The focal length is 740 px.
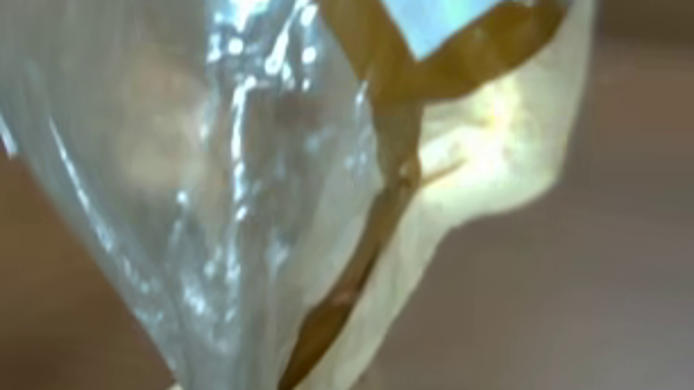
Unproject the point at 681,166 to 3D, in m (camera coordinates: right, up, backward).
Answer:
(0.205, 0.018, -0.476)

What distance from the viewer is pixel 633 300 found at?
0.450m

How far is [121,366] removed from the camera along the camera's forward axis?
50.1 centimetres

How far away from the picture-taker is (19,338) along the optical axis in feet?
1.728

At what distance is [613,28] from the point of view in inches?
20.61

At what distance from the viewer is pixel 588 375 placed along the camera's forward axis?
1.436 ft

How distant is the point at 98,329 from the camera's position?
1.694 ft

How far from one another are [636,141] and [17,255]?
17.96 inches

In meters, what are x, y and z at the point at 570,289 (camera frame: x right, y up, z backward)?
(0.132, -0.056, -0.459)

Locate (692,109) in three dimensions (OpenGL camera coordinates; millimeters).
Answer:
(218, 55, -490)

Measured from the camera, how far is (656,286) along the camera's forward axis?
1.476 feet

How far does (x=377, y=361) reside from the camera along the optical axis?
18.36 inches

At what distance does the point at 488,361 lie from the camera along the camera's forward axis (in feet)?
1.484
